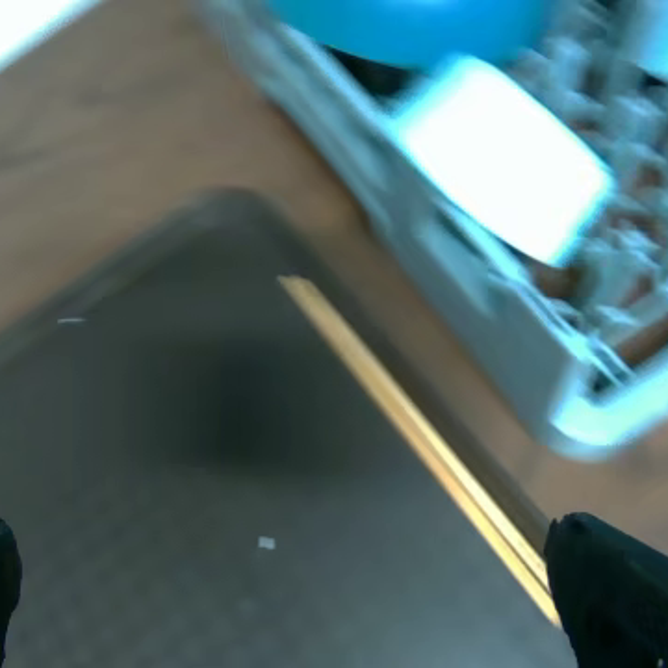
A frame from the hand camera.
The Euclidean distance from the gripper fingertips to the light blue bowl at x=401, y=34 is 30.2 cm.
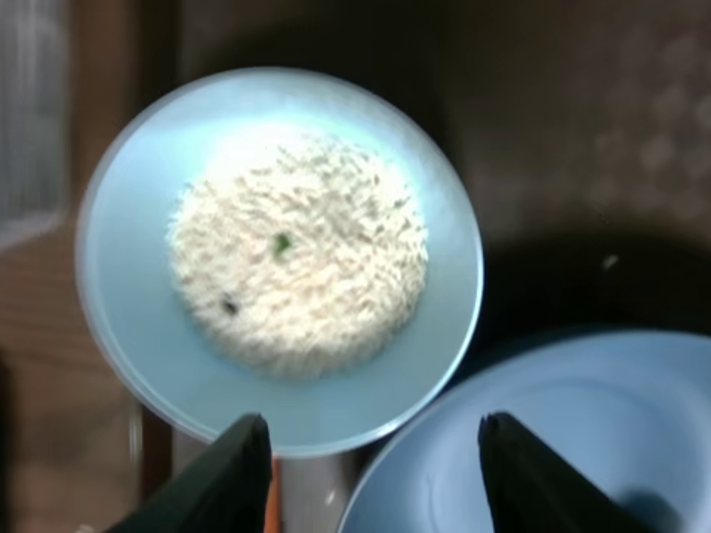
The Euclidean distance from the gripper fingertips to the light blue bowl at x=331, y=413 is 8.1 cm.
